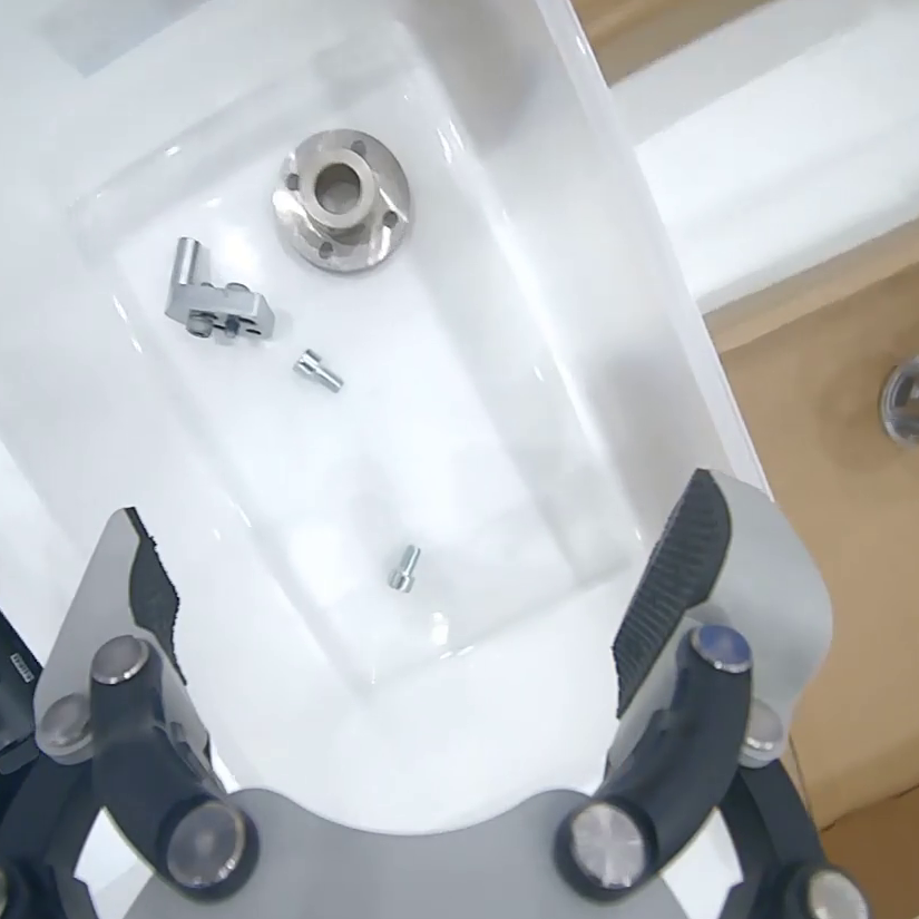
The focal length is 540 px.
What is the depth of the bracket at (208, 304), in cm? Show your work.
True span: about 2.6 cm
Edge pixels: (187, 330), (227, 284)
Apparent span = sqrt((227 - 187)^2 + (330 - 284)^2) = 61 px
Distance from the camera = focal length * true span / apparent span = 540 * 2.6 / 61 = 23.0 cm
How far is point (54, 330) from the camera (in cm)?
23.6
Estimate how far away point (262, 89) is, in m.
0.222
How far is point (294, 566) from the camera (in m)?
0.263
